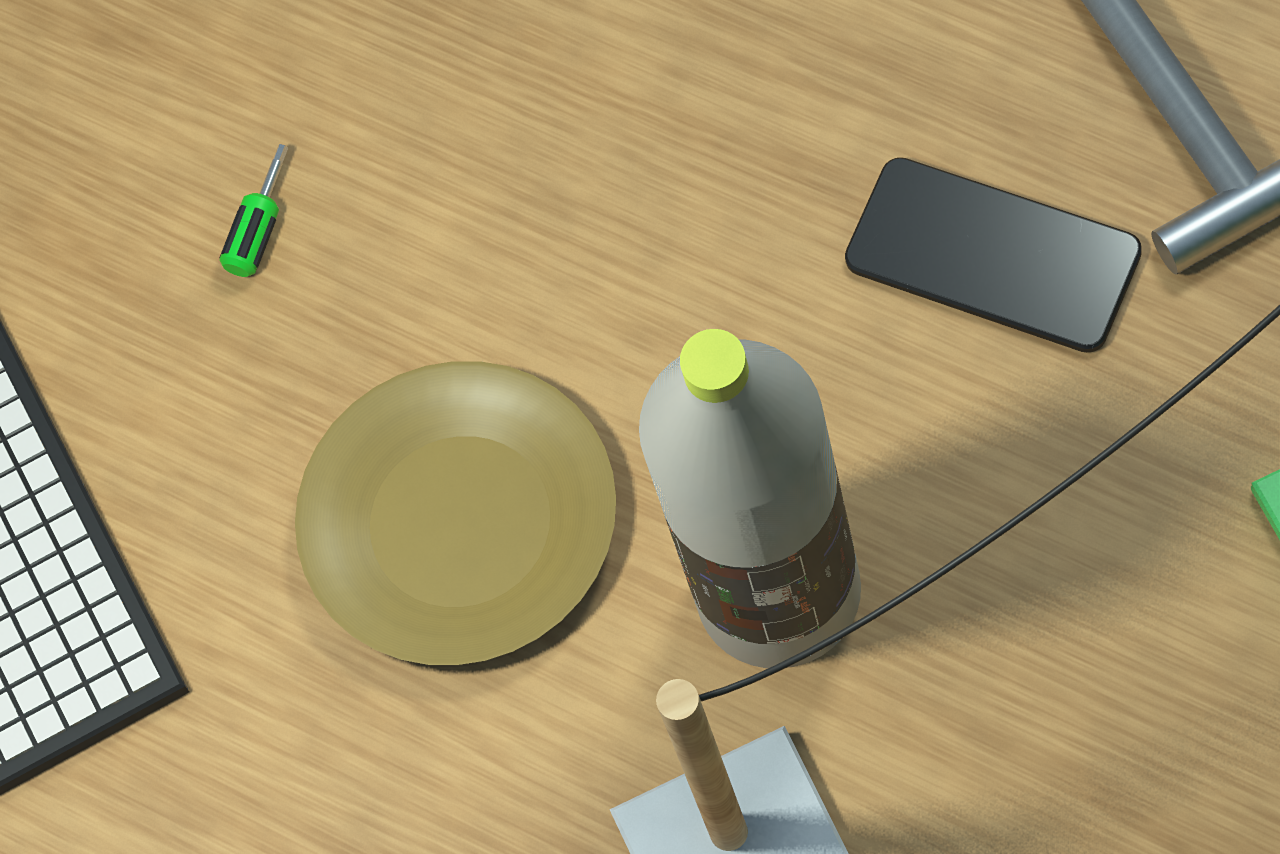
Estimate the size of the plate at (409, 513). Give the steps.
Actual size ≈ 17.3 cm
Opposite edges: (296, 513), (614, 513)
Size in pixels = 614 - 296 = 318 px
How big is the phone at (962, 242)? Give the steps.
Actual size ≈ 15.1 cm
Opposite edges: (864, 209), (1123, 298)
Size in pixels = √((1123 - 864)² + (298 - 209)²) = 274 px
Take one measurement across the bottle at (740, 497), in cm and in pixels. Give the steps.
Actual size ≈ 8.6 cm
Opposite edges: (667, 523), (835, 465)
Size in pixels = √((835 - 667)² + (523 - 465)²) = 178 px
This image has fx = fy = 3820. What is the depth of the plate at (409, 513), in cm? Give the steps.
Depth = focal length · actual size / size in pixels = 3820 · 17.3 / 318 = 207.8 cm
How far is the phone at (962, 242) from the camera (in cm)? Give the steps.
Depth = focal length · actual size / size in pixels = 3820 · 15.1 / 274 = 210.5 cm
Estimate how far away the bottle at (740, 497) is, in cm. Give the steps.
Depth = focal length · actual size / size in pixels = 3820 · 8.6 / 178 = 184.6 cm
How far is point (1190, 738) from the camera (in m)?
1.96
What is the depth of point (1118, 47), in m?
2.10
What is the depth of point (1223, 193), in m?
2.05
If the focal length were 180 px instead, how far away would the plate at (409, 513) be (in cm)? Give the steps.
Depth = focal length · actual size / size in pixels = 180 · 17.3 / 318 = 9.8 cm
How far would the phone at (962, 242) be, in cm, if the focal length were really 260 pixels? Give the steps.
Depth = focal length · actual size / size in pixels = 260 · 15.1 / 274 = 14.3 cm
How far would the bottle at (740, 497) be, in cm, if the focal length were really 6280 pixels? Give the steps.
Depth = focal length · actual size / size in pixels = 6280 · 8.6 / 178 = 303.4 cm
